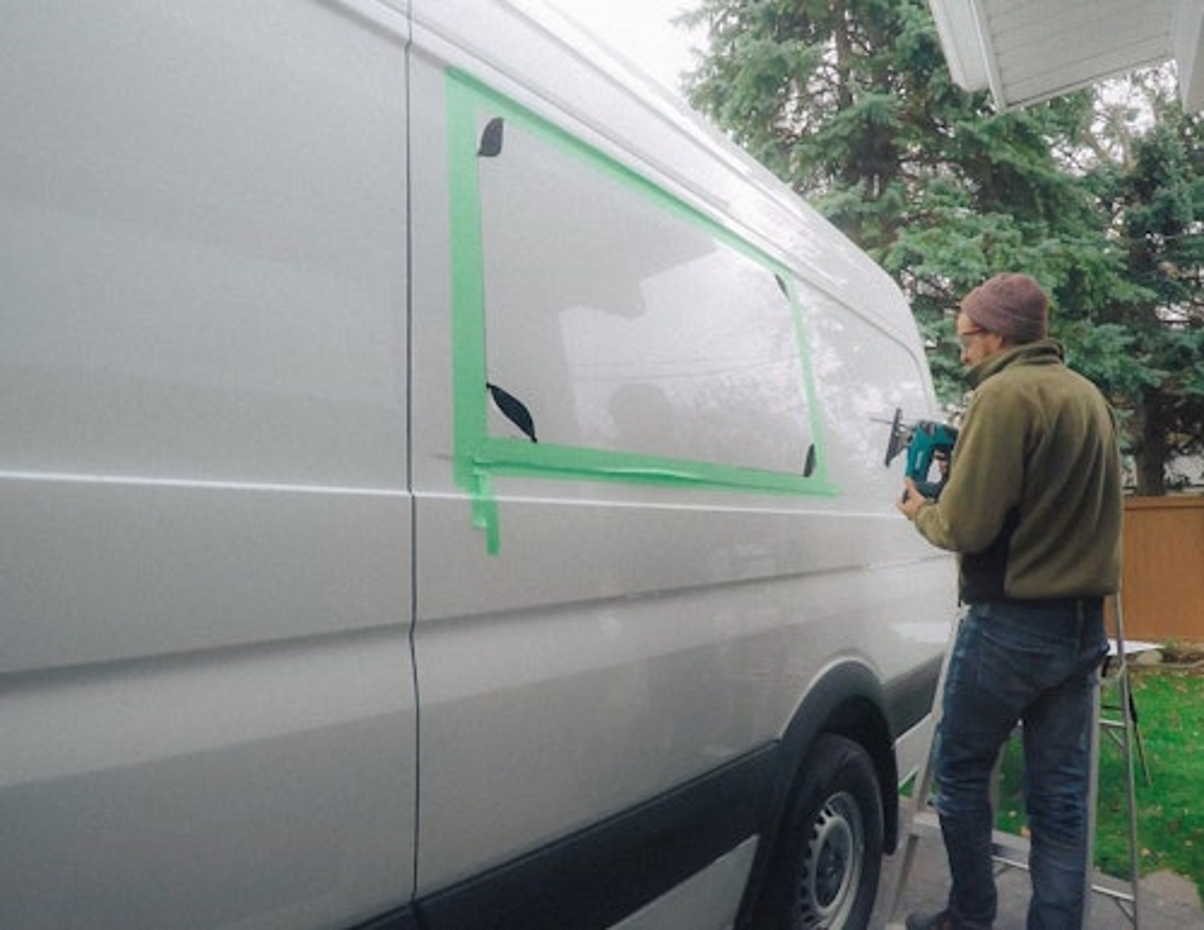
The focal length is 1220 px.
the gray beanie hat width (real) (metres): 0.22
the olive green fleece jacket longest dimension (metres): 0.66
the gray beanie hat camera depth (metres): 3.32
